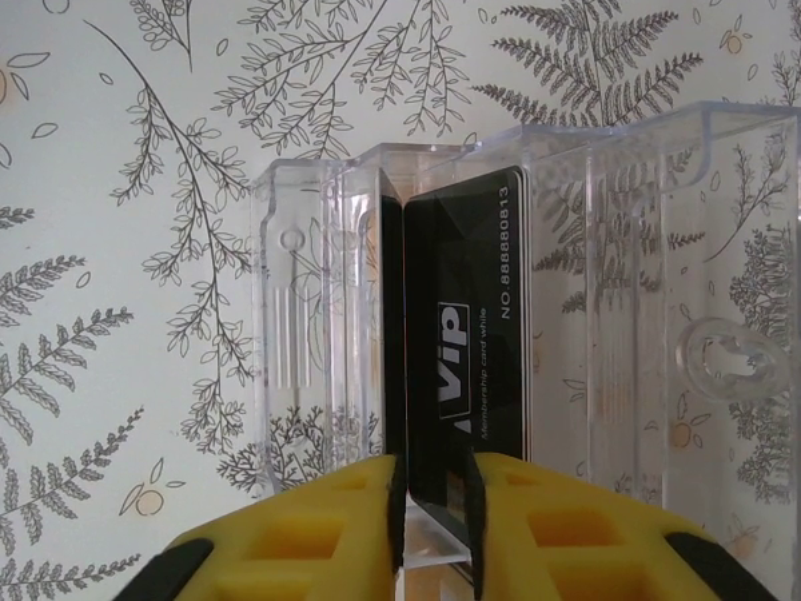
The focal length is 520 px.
Q: lateral offset of the black VIP card at column 461, row 347 from the end effector's fingertips. (Unit: inches)
Roughly 0.2 inches right for the black VIP card at column 461, row 347.
Along the gripper's pointing direction, how far is the fingertip plane from the black VIP card at column 461, row 347? (Unit: inches)
1.3 inches along the approach axis.
In the wrist-mounted camera's picture, how far above or below the tool's aim does the black VIP card at column 461, row 347 appear? (Unit: inches)
Shift 0.3 inches up to line up.
